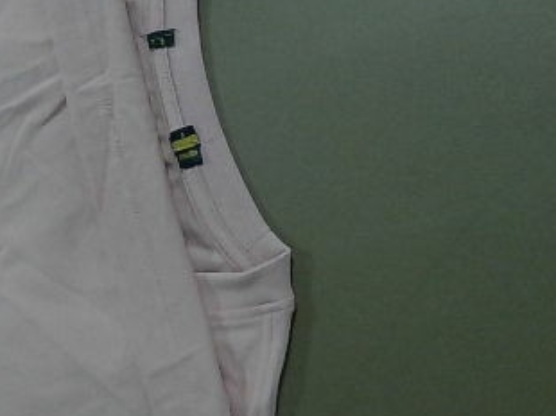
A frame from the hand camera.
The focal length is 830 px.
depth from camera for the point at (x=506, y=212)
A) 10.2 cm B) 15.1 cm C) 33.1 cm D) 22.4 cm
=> C)
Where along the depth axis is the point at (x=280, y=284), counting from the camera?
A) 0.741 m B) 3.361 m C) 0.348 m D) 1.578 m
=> C)
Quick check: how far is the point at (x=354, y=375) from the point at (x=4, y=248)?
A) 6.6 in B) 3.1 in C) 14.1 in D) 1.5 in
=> A)
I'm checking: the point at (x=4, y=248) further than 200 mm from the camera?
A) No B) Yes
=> B)
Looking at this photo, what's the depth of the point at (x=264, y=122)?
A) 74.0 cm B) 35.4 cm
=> B)
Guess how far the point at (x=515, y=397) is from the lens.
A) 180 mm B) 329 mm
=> B)
